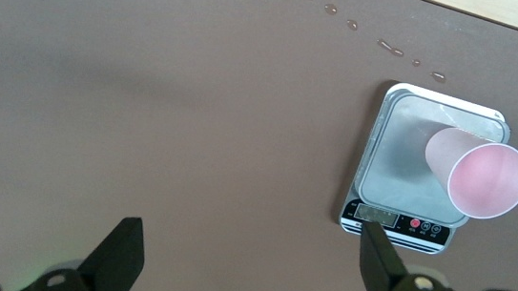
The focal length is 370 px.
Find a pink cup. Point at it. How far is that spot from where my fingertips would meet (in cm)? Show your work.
Where the fingertips would meet: pixel (252, 241), depth ~ 16.4 cm
Pink cup: pixel (484, 174), depth ~ 37.9 cm
Ahead = object depth - fingertip depth = 37.9 - 16.4 = 21.5 cm
Right of the fingertips ~ 22.6 cm
Down from the fingertips ~ 1.3 cm
Distance = sqrt(ahead**2 + right**2 + down**2) = sqrt(21.5**2 + 22.6**2 + 1.3**2) = 31.2 cm
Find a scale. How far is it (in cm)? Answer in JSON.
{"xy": [397, 193], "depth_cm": 44.3}
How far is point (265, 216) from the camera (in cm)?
49.5
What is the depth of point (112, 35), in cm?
44.2
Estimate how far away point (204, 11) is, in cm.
43.2
